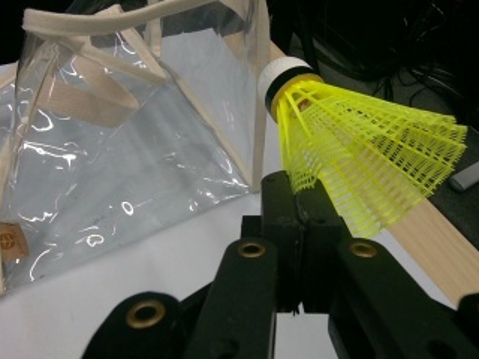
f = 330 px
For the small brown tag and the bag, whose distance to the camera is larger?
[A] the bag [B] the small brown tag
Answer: A
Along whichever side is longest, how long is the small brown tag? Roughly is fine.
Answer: 0.03 m
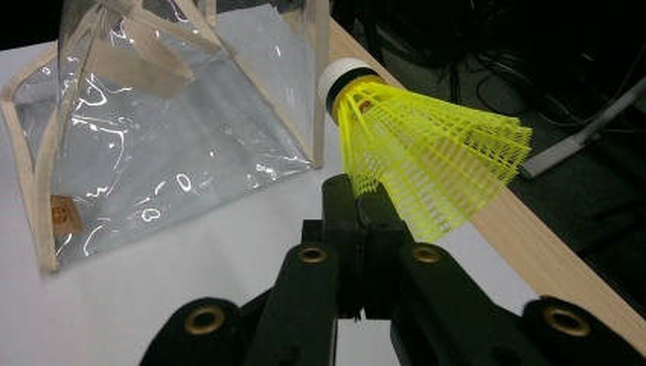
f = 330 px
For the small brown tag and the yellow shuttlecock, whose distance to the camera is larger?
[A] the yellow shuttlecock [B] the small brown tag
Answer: B
